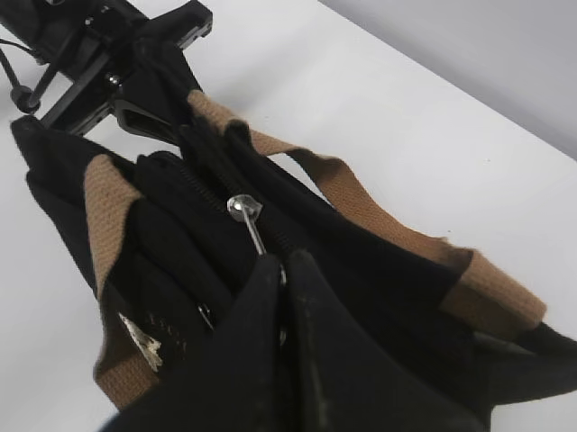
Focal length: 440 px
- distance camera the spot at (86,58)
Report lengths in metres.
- Approximately 0.250m.
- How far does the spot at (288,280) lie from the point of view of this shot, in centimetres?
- Approximately 10.4cm.
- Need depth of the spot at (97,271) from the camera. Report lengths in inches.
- Approximately 7.5in.
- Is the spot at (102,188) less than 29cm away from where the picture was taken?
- Yep.
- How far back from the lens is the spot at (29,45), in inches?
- Approximately 10.4in.
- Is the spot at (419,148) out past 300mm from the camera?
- Yep.
